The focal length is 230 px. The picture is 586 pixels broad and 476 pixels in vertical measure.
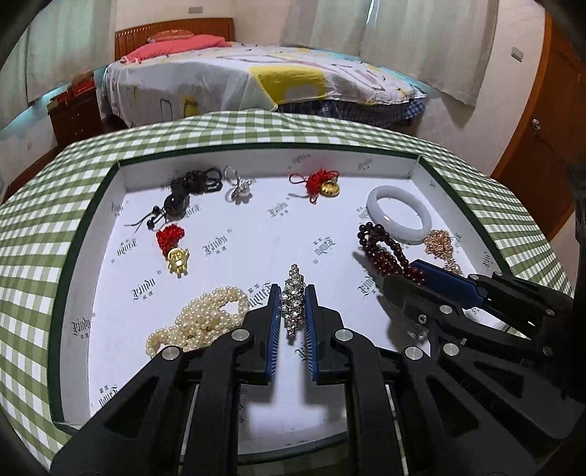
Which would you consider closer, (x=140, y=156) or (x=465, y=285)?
(x=465, y=285)

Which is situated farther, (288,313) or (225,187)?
(225,187)

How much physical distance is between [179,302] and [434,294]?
0.472 ft

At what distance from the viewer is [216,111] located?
42.2 centimetres

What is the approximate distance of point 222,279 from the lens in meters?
0.13

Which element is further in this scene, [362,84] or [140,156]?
[362,84]

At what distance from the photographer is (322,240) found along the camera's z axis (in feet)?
0.55

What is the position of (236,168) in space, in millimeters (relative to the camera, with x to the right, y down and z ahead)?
(-52, -62, 194)

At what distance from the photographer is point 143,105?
66.8cm

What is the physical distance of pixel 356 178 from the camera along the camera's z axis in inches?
9.02

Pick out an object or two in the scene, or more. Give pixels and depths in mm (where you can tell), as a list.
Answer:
- black cord pendant [187, 190]
- red-tasselled gold charm [322, 185]: 201 mm
- bed [256, 81]: 339 mm
- pearl necklace [205, 319]
- shallow white tray [92, 234]
- rhinestone brooch [293, 298]: 126 mm

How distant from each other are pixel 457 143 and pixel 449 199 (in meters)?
1.53

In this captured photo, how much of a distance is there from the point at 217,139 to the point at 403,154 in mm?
218

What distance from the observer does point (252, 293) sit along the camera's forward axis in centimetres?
13.1

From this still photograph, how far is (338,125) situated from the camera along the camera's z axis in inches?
15.32

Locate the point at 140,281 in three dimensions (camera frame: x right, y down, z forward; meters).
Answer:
(-0.100, 0.029, 0.122)

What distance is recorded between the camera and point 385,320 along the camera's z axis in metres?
0.13

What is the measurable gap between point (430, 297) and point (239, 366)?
9.7 cm
